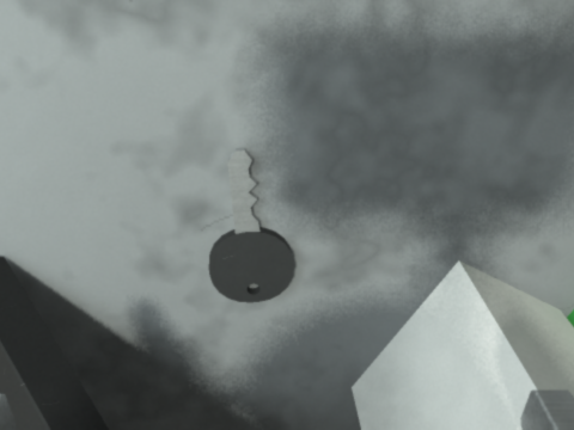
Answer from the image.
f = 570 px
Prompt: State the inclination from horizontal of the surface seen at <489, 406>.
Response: 90 degrees.

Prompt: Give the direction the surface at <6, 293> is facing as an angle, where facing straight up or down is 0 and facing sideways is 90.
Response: 90 degrees.

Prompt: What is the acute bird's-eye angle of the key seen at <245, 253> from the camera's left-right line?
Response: 78 degrees.

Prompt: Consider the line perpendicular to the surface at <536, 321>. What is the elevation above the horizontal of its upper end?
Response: 0 degrees.

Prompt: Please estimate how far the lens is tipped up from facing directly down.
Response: 30 degrees.

